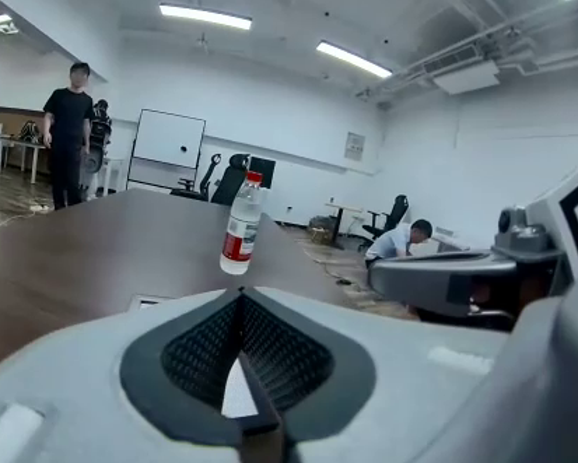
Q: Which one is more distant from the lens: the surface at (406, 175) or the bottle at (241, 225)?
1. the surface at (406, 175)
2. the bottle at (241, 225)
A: 1
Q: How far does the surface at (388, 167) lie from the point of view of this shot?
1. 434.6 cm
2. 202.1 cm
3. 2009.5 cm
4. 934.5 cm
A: 1
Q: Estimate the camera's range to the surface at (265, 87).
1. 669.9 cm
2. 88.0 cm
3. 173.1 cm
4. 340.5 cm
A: 4
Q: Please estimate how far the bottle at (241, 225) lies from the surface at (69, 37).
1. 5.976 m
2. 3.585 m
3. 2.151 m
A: 2
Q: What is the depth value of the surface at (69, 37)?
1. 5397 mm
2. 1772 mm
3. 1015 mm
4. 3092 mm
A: 3
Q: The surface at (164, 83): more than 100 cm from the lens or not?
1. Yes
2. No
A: 1
